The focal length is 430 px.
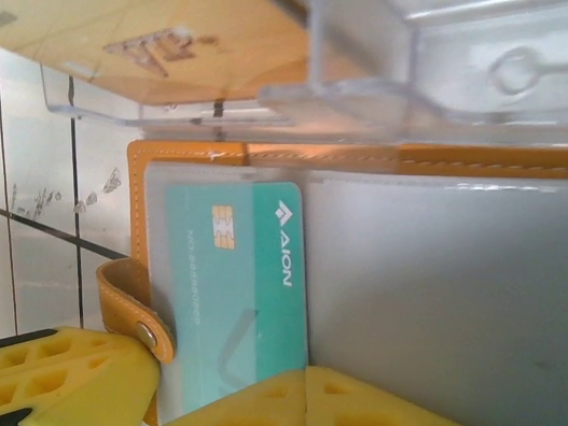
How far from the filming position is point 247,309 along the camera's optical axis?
103 millimetres

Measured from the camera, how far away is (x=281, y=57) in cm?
7.7

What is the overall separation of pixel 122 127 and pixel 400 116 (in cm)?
11.3

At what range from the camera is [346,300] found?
8.8cm

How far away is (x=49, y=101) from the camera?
0.665 ft

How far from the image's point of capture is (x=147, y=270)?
0.142 meters

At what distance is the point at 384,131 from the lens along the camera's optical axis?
0.277 feet

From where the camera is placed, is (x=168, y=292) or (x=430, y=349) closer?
(x=430, y=349)

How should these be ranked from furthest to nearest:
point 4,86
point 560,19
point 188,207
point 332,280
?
1. point 4,86
2. point 188,207
3. point 332,280
4. point 560,19

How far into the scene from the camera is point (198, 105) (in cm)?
12.6

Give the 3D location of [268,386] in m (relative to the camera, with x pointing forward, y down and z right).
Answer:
(0.079, 0.033, -0.003)

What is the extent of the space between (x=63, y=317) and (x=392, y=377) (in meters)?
0.189

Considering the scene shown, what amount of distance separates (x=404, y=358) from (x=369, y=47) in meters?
0.058

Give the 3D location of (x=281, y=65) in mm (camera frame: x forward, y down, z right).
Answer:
(81, -28, 0)

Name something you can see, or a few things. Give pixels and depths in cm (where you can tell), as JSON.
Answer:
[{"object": "clear compartmented plastic tray", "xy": [470, 69]}, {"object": "teal credit card", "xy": [244, 284], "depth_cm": 10.3}, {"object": "tan-orange card holder", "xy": [492, 158], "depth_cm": 7.0}, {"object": "gold VIP card", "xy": [114, 37], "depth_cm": 8.5}]

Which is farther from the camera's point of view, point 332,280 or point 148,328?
point 148,328

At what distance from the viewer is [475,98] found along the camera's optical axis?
7.3cm

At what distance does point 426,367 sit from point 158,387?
0.097m
